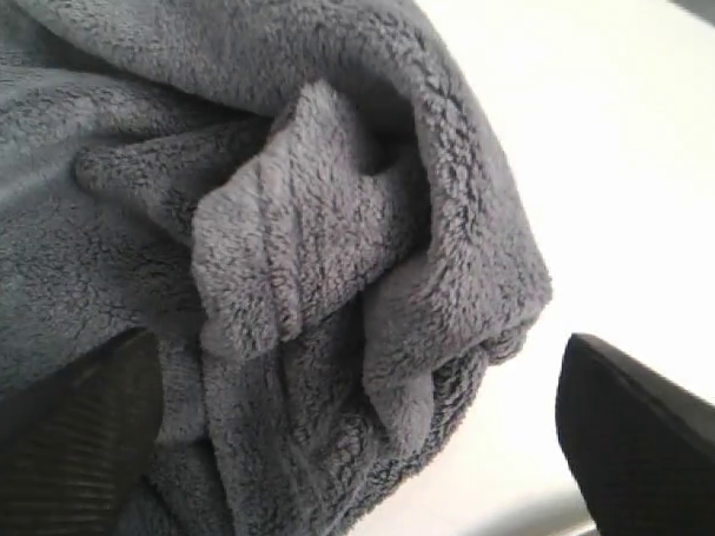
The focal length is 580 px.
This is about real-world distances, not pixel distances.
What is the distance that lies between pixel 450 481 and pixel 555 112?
0.156m

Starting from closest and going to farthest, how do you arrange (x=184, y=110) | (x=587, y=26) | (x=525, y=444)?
(x=184, y=110)
(x=525, y=444)
(x=587, y=26)

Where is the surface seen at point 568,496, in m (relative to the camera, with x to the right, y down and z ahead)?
(0.074, 0.081, 0.212)

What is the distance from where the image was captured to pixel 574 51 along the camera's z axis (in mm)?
256

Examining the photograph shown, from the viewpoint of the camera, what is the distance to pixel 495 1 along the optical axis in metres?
0.256

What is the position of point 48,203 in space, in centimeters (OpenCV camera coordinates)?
(-9.5, -2.0, 17.9)

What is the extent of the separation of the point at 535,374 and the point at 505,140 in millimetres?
96

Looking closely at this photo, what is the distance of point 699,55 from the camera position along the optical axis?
0.263m

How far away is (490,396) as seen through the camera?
0.222m

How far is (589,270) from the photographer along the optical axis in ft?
0.776

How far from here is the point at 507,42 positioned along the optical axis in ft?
0.830

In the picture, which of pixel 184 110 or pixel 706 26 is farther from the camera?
pixel 706 26

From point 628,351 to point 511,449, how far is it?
0.199 ft

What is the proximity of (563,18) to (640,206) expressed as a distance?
0.300 feet

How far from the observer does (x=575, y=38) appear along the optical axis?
0.844 feet

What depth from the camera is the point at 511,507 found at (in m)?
0.214

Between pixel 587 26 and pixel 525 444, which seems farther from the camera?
pixel 587 26
